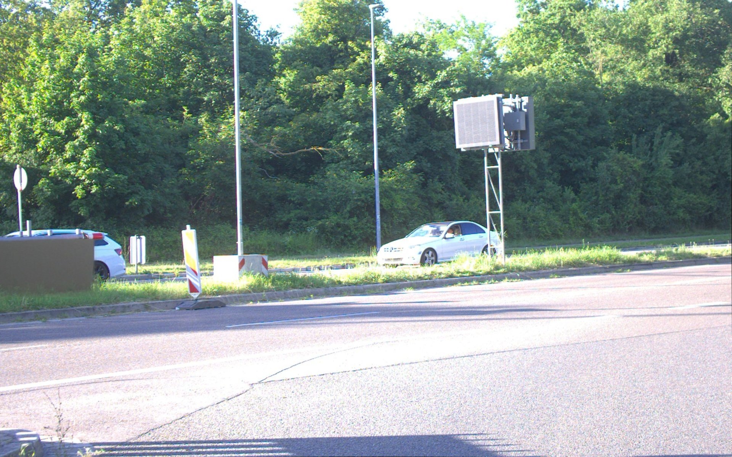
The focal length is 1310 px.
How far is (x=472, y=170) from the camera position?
2505 inches

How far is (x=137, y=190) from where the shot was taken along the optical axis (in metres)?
49.0

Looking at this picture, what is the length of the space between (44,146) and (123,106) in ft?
11.5

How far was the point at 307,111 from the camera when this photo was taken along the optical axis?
62.7 m

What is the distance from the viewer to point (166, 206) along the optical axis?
53156 millimetres

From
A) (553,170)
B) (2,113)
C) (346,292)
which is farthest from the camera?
(553,170)

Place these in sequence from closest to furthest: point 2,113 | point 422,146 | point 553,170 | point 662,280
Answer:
point 662,280 < point 2,113 < point 422,146 < point 553,170

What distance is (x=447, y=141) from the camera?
59.1 m

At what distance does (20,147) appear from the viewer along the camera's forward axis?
52889mm

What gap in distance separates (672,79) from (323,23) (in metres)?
21.2

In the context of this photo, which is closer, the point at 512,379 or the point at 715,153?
the point at 512,379

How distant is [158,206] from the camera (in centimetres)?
4993

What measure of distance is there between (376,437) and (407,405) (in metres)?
1.49

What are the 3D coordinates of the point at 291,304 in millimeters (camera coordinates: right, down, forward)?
(-1193, 1322, 21556)

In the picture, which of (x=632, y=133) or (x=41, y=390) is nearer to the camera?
(x=41, y=390)

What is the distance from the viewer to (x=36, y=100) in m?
48.7

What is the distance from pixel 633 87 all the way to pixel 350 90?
67.8 feet

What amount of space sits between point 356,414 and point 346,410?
0.75 feet

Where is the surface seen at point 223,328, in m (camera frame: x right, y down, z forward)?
(-1.87, 1.39, 17.38)

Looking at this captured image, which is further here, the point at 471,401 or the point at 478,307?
the point at 478,307

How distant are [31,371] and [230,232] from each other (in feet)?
126

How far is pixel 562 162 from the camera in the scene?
67155 millimetres

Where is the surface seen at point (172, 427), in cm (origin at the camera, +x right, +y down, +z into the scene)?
(-134, 142, 915)
